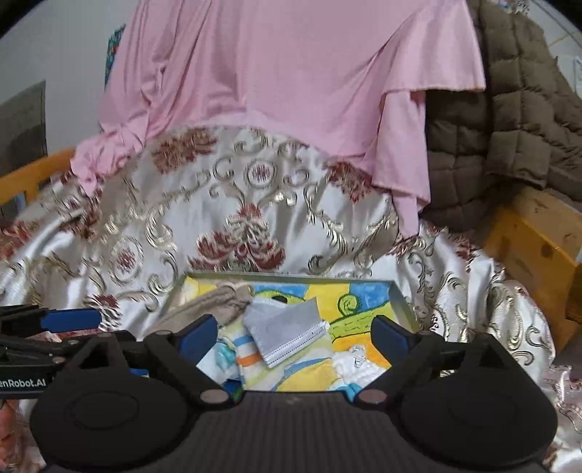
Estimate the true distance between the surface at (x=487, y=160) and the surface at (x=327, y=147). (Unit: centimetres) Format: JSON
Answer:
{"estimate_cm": 46.2}
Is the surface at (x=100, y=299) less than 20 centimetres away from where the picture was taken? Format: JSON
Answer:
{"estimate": false}
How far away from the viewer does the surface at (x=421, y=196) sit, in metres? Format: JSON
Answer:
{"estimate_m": 0.533}
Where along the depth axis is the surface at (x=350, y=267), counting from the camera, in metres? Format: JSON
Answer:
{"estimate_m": 0.465}
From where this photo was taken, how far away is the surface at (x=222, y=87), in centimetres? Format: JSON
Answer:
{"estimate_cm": 73.7}
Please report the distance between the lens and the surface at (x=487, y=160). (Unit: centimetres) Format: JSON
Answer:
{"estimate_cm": 40.1}
